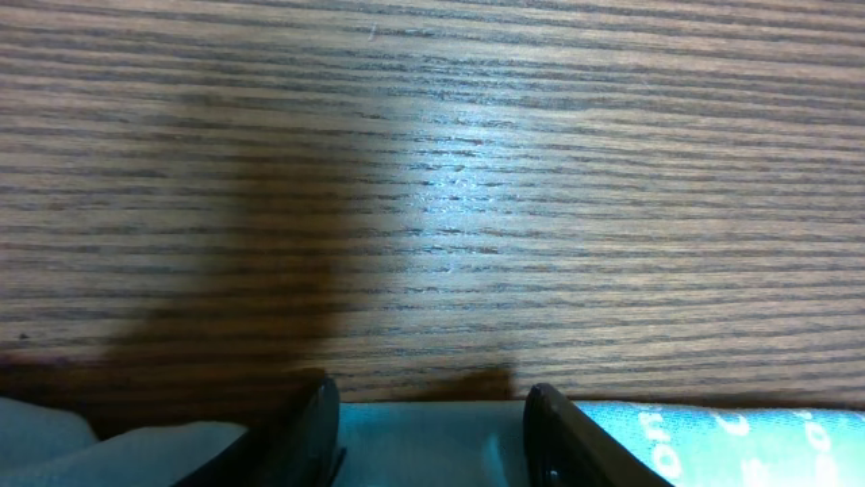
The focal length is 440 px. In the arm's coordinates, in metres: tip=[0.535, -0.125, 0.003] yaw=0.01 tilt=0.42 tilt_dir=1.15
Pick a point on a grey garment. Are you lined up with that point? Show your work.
Grey garment: at (52, 451)
Going straight down, the gripper lands at: (423, 386)
Gap right in the image ≈ -0.073 m
Gap up in the image ≈ -0.006 m
Image right, in the arm's axes = (cos(yaw), sin(yaw)) = (cos(0.01), sin(0.01)) = (1.000, 0.010)
Image up, in the arm's axes = (-sin(yaw), cos(yaw)) = (-0.010, 1.000)
Move = gap right × image right + gap up × image up = -0.073 × (1.000, 0.010) + (-0.006) × (-0.010, 1.000) = (-0.073, -0.007) m
Target = tip + move = (0.535, -0.125) + (-0.073, -0.007) = (0.462, -0.132) m
Distance to move = √((-0.073)² + (-0.007)²) = 0.073 m
Lined up (within 0.02 m)? 0.073 ≥ 0.02, so no
